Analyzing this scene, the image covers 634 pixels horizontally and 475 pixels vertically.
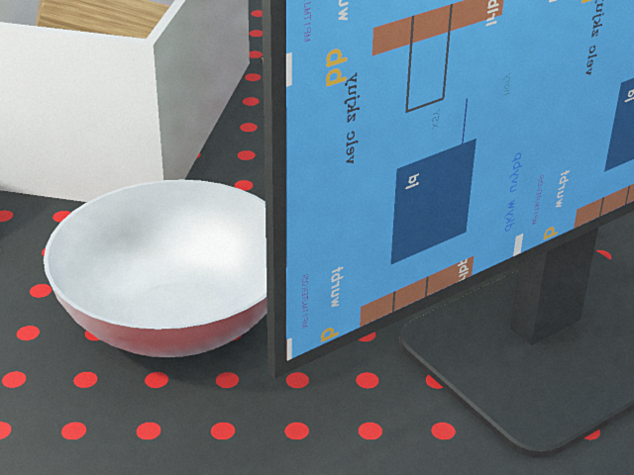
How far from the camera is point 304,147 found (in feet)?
2.10

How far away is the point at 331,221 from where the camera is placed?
68.4 centimetres

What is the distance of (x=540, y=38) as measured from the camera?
71.2cm

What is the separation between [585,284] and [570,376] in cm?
7.8

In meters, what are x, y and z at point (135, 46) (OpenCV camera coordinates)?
(-0.151, -0.160, 0.972)

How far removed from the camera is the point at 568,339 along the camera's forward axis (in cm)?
91.7

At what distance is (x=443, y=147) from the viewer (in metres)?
0.71

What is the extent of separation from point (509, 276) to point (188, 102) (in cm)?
34.4

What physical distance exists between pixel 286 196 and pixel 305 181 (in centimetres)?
1.4

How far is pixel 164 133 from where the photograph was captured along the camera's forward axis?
1.03m

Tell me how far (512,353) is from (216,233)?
0.27m

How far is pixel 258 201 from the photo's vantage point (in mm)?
964

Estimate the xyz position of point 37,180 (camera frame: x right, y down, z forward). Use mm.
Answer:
(-258, -52, 1078)

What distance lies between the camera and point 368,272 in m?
0.73

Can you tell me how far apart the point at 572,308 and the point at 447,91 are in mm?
301

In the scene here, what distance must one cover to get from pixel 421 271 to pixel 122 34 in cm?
46.7

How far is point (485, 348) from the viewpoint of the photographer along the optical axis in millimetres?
907

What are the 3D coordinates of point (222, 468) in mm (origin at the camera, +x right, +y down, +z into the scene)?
(-66, 162, 817)
